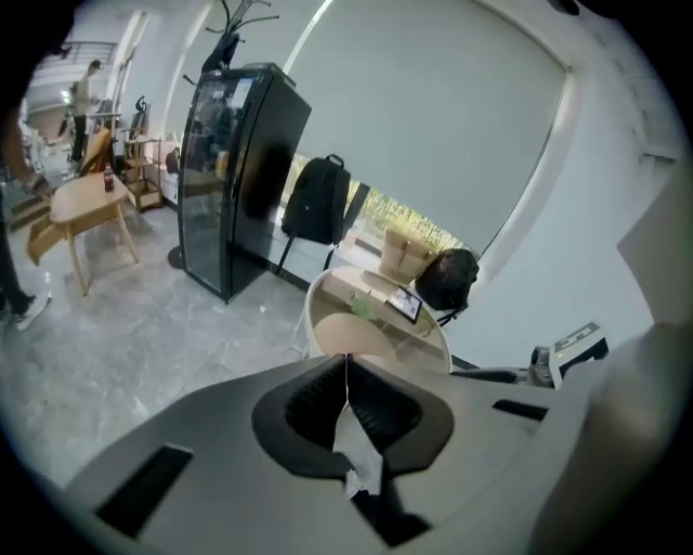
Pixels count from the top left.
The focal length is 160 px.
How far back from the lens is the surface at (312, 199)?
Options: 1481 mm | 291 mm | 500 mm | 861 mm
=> 861 mm
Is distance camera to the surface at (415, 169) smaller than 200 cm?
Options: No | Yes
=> Yes
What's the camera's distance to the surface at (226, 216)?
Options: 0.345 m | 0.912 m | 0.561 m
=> 0.561 m
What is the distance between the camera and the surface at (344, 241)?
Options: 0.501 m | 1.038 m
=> 1.038 m
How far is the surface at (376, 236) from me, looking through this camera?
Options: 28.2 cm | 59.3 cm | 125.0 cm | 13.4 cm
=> 125.0 cm
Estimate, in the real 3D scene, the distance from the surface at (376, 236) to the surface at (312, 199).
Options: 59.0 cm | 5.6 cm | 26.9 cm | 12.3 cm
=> 59.0 cm
